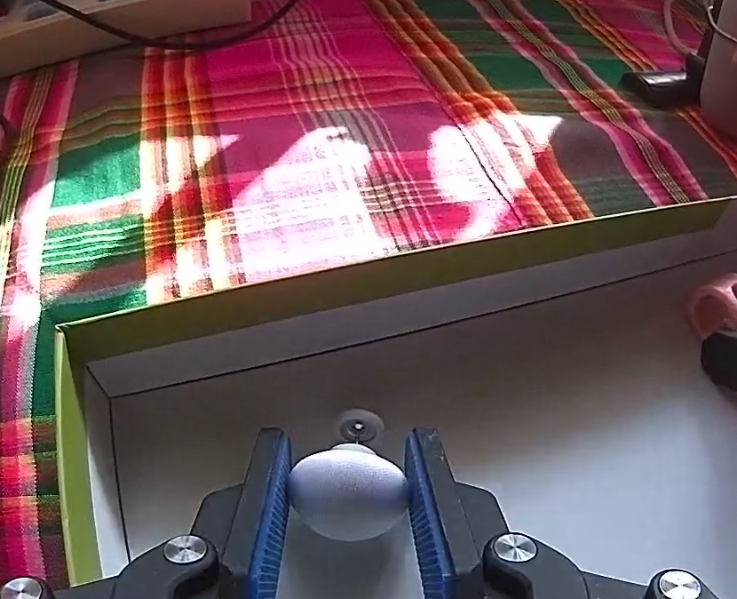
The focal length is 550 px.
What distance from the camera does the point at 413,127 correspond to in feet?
0.697

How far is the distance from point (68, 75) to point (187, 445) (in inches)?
8.07

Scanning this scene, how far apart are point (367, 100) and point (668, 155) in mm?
145

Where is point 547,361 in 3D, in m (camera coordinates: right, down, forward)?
(0.052, 0.018, 0.153)

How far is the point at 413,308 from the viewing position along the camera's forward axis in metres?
0.143

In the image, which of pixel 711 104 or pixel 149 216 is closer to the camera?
pixel 149 216

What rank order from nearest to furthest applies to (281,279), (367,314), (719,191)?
(281,279) → (367,314) → (719,191)

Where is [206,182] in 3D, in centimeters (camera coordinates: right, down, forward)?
(-5.7, -4.1, 18.3)

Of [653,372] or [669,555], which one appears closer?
[669,555]

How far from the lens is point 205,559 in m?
0.073

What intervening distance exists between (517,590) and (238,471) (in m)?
0.078

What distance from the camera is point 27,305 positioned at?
0.148m

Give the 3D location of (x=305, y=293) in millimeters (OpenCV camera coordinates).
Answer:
(-14, -1, 125)

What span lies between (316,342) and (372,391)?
0.77 inches

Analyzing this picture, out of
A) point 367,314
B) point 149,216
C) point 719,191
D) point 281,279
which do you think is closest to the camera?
point 281,279

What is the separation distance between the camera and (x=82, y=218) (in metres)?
0.170

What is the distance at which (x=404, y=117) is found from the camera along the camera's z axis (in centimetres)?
21.7

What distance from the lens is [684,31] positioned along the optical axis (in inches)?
13.37

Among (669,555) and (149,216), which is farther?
(149,216)

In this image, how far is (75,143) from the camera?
0.194 metres

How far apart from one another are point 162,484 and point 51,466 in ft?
0.107

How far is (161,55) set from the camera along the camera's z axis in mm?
237

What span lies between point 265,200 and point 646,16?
1.163 ft
